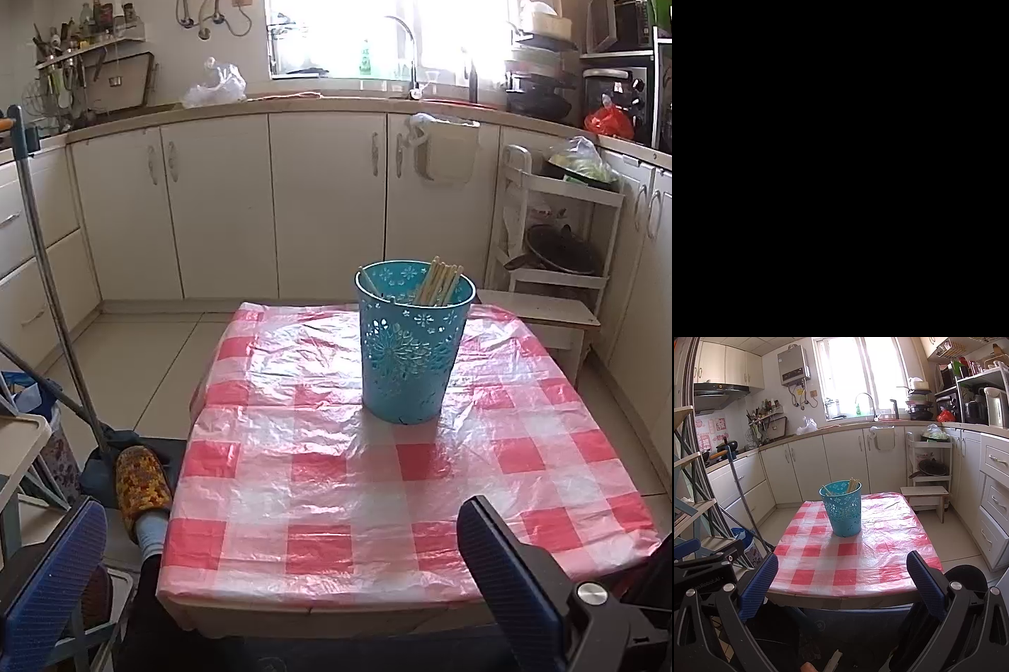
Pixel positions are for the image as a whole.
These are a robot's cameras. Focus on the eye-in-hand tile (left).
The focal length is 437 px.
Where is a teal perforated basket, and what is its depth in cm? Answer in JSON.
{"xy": [413, 353], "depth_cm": 43.1}
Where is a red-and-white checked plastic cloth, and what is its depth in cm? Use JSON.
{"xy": [395, 477], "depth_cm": 42.7}
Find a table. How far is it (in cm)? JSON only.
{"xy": [324, 615], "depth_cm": 31.4}
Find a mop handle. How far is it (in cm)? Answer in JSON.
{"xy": [55, 300], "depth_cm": 62.3}
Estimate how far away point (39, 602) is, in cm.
7.1
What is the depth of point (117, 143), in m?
1.296
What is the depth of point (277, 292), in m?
1.571
